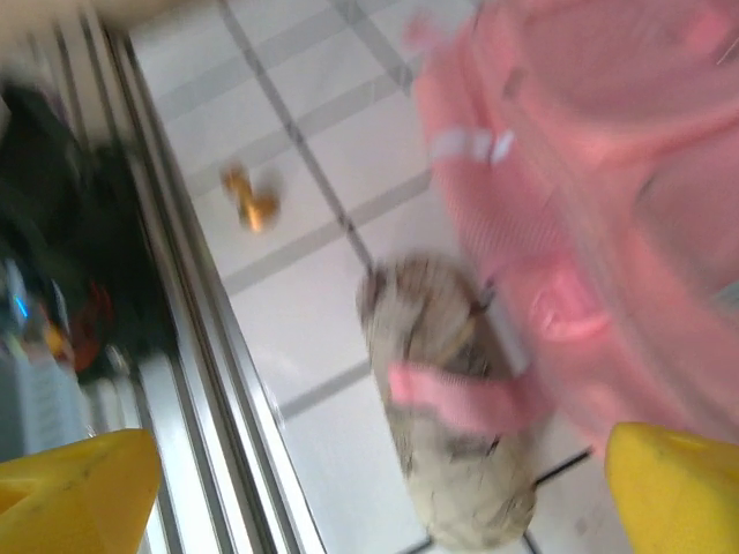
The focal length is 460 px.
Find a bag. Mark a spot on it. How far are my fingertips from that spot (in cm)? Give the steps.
Where the fingertips would meet: at (379, 450), depth ≈ 9.3 cm
Bag: at (71, 224), depth ≈ 28.4 cm
Ahead = object depth − fingertip depth = 28.4 − 9.3 = 19.1 cm
Right of the fingertips ≈ -18.9 cm
Down from the fingertips ≈ -7.0 cm
Distance = √(ahead² + right² + down²) = √(19.1² + (-18.9)² + (-7.0)²) = 27.8 cm
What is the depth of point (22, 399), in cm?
32.0
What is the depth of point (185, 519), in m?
0.265
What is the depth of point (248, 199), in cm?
32.1
